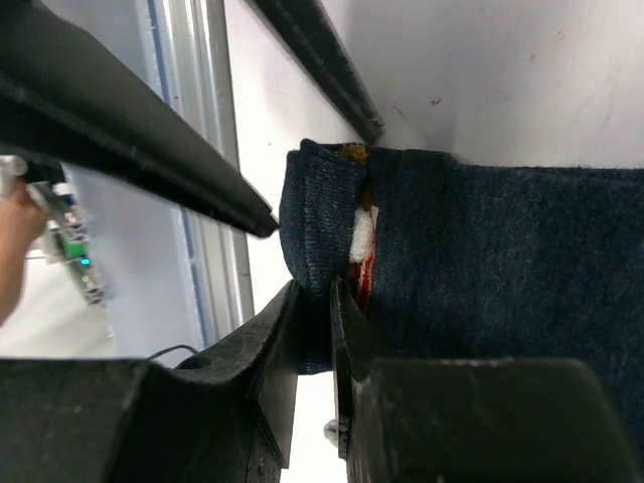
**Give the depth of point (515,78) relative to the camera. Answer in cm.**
10.1

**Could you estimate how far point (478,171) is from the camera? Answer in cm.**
10.9

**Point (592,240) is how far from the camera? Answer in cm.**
9.0

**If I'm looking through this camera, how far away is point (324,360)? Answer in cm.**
14.3

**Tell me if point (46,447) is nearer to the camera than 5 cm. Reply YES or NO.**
YES

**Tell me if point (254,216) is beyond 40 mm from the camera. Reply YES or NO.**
YES

